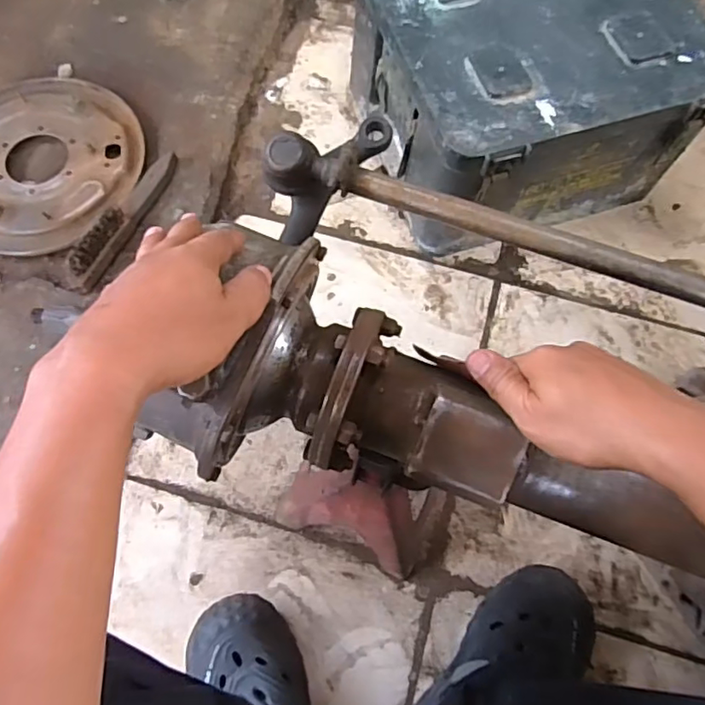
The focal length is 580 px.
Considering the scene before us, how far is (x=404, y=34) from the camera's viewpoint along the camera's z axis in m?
0.674

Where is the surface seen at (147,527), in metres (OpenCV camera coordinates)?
(-0.241, 0.204, 0.671)

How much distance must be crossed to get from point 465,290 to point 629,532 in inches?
18.30

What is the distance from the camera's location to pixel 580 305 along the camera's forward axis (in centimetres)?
80.9

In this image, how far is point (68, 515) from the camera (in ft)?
0.772

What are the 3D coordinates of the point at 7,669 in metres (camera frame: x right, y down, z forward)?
(-0.129, 0.117, 0.211)

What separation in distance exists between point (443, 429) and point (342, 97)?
2.298 feet

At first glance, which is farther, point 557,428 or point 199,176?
point 199,176

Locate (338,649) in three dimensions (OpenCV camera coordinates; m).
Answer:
(-0.018, 0.324, 0.638)

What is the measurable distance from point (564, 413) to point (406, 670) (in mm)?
444

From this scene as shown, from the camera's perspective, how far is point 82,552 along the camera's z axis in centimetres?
23.5

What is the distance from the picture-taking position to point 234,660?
578mm

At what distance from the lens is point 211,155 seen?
2.745 feet

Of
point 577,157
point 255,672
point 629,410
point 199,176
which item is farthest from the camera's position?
point 199,176

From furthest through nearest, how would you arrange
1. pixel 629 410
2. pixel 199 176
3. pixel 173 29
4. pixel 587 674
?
pixel 173 29
pixel 199 176
pixel 587 674
pixel 629 410

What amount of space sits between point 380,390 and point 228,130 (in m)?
0.608

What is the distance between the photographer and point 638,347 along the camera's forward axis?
79.4 cm

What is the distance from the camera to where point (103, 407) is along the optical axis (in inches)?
9.62

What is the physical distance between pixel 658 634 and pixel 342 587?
351 mm

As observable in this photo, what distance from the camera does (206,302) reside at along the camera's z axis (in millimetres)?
292

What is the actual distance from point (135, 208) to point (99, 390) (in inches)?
23.70

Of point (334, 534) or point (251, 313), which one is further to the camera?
point (334, 534)

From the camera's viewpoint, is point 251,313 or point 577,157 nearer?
point 251,313
